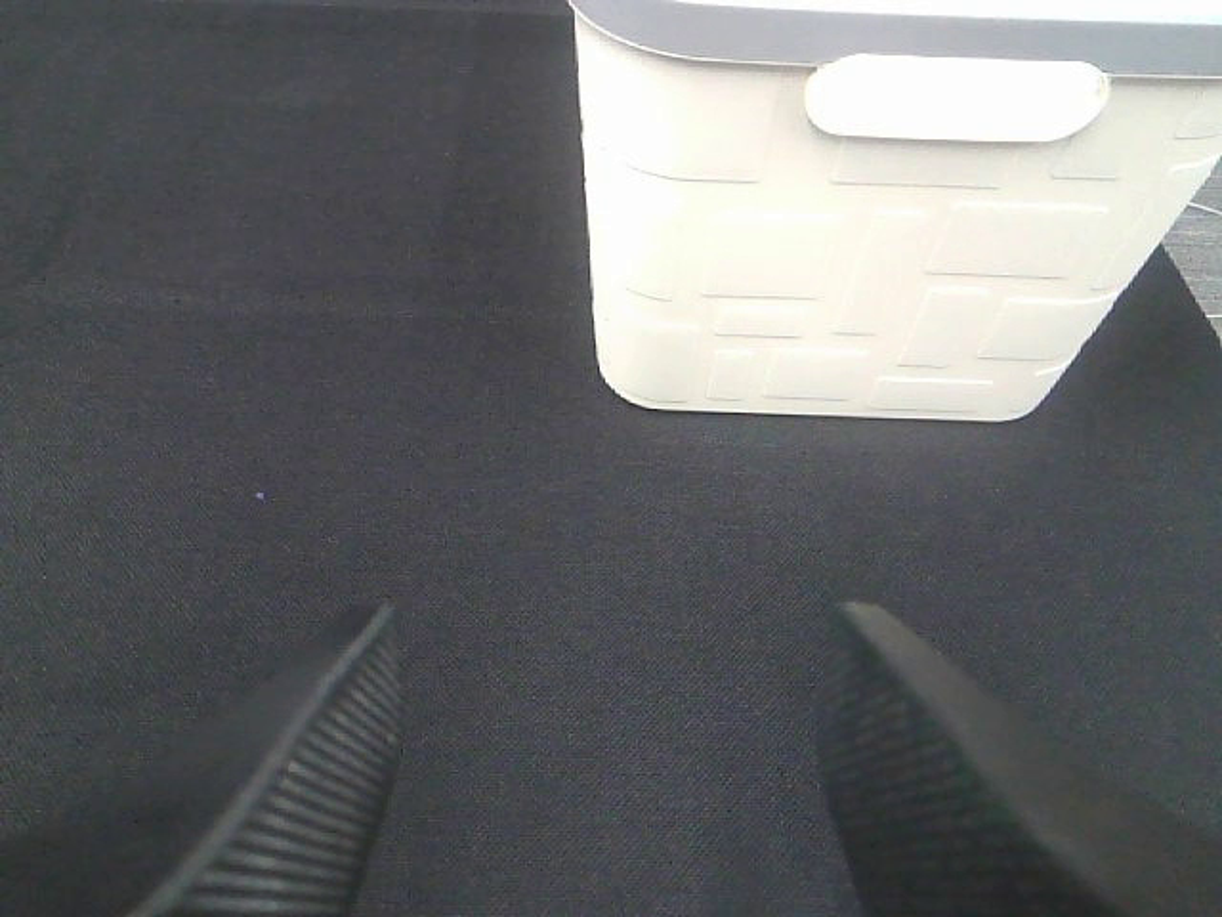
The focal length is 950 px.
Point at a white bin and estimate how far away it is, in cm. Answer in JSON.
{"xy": [862, 209], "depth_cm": 33.8}
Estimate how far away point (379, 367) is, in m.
0.459
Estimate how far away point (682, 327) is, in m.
0.394
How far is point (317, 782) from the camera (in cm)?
9.7
